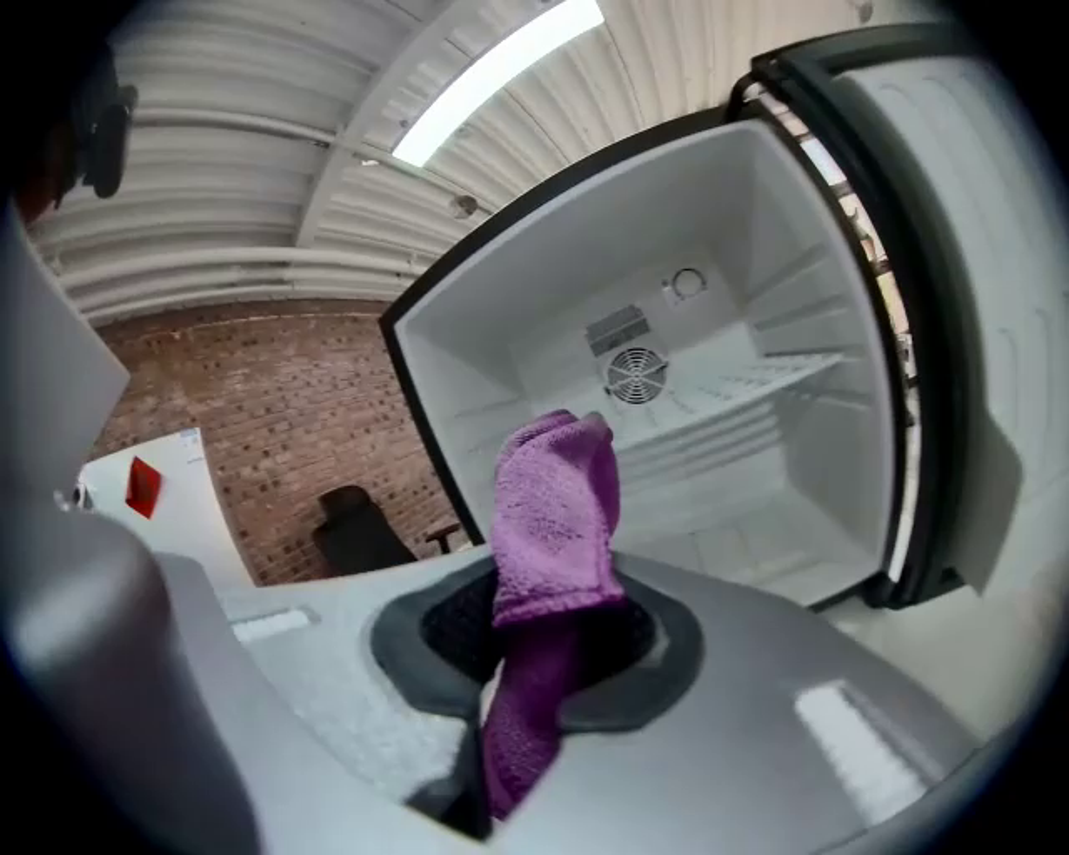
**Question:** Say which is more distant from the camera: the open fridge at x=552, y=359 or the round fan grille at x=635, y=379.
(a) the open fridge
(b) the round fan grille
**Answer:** a

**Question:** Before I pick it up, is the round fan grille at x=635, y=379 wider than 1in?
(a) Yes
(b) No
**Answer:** a

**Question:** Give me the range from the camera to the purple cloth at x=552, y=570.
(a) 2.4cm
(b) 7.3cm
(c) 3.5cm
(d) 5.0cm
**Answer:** b

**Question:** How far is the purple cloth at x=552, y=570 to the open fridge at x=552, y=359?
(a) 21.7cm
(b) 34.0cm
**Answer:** b

